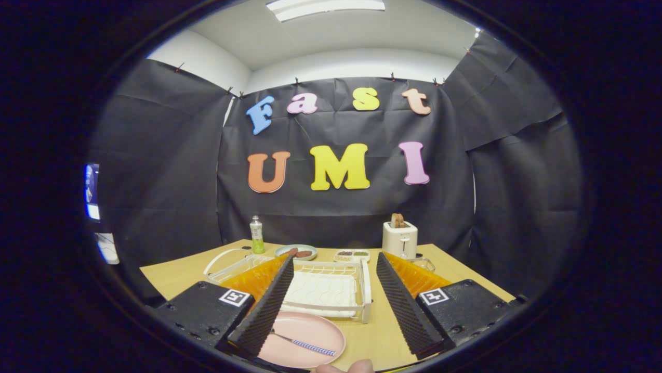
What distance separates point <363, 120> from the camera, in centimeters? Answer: 105.3cm
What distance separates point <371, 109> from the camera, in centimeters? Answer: 106.5cm
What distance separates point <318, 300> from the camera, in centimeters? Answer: 32.4cm
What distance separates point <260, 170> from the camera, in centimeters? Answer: 107.2cm
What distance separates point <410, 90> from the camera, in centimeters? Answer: 104.2cm
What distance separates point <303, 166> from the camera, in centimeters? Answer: 105.1cm
